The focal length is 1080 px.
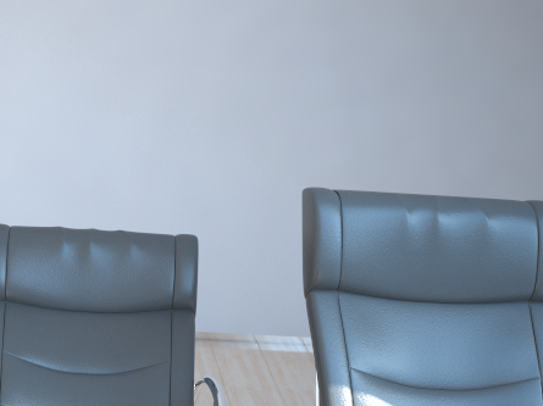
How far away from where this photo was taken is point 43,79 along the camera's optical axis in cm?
522

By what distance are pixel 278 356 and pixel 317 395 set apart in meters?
2.41

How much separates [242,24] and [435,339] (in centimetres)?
260

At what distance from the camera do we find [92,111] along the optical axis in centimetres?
529

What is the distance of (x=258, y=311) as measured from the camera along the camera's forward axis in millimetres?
5640

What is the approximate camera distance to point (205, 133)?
213 inches

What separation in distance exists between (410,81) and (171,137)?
48.2 inches

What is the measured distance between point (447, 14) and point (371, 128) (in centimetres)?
67

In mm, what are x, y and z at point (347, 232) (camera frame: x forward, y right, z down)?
(3101, 210, 83)

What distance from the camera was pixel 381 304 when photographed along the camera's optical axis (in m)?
3.15

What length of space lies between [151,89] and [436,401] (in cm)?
273

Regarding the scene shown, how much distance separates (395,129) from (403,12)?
58 centimetres

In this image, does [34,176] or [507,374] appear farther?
[34,176]

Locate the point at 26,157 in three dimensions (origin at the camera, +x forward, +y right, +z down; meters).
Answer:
(5.28, -1.22, -0.22)

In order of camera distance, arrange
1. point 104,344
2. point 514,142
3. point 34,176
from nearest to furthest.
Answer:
point 104,344
point 34,176
point 514,142

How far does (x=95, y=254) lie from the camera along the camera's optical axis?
3.62 m

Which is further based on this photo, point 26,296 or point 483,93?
point 483,93

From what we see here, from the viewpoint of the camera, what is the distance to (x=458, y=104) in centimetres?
558

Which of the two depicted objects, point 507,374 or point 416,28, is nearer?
point 507,374

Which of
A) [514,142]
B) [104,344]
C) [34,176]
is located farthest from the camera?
[514,142]

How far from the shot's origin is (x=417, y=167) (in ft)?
18.4

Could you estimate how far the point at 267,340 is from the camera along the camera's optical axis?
5682mm

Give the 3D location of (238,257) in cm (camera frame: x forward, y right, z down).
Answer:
(556, -17, 28)
